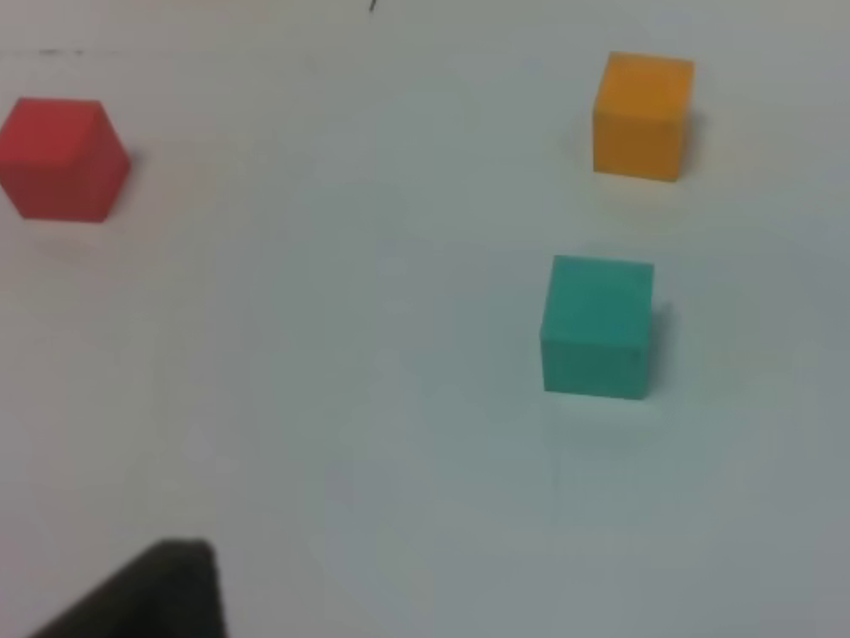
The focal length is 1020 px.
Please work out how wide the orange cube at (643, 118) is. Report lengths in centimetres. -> The span of the orange cube at (643, 118) from edge to edge is 4 centimetres.
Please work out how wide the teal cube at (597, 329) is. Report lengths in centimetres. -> The span of the teal cube at (597, 329) from edge to edge is 4 centimetres.
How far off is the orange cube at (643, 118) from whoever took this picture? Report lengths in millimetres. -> Relative to the camera, the orange cube at (643, 118) sits at a depth of 455 millimetres.
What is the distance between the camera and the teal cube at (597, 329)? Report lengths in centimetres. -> Along the camera's viewing axis, the teal cube at (597, 329) is 39 centimetres out.
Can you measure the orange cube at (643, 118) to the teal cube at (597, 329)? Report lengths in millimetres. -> The distance of the orange cube at (643, 118) from the teal cube at (597, 329) is about 119 millimetres.
